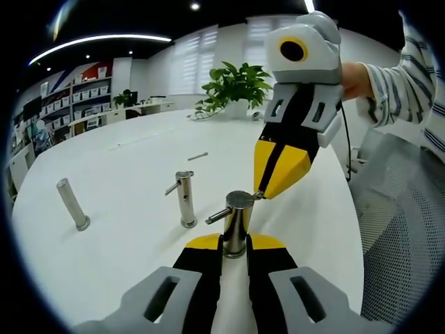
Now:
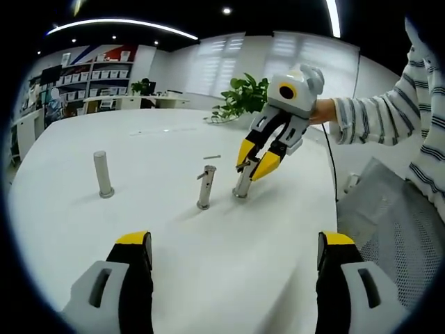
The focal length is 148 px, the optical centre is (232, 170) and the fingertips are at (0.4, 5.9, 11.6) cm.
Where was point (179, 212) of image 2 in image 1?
[160, 237]
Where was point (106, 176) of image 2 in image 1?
[75, 206]
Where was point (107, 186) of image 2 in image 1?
[80, 216]
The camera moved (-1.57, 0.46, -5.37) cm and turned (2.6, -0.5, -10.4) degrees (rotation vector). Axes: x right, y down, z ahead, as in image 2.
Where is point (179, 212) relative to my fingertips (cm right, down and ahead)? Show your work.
Match in image 1: (160, 237)
Lens distortion: too large to triangulate
Estimated depth ≈ 18.2 cm
Right of the camera ≈ -7.1 cm
Down from the camera ≈ 5.6 cm
Offset = (right, down, depth) - fingertips = (-7.1, 5.6, 18.2) - (0.4, 5.9, 11.6) = (-7.5, -0.3, 6.6) cm
Between the fingers? no
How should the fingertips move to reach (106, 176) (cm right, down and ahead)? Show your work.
Match in image 1: (75, 206)
Lens distortion: too large to triangulate
Estimated depth ≈ 14.6 cm
Right of the camera ≈ -17.2 cm
Down from the camera ≈ 0.9 cm
Offset = (right, down, depth) - fingertips = (-17.2, 0.9, 14.6) - (0.4, 5.9, 11.6) = (-17.6, -5.0, 3.0) cm
Between the fingers? no
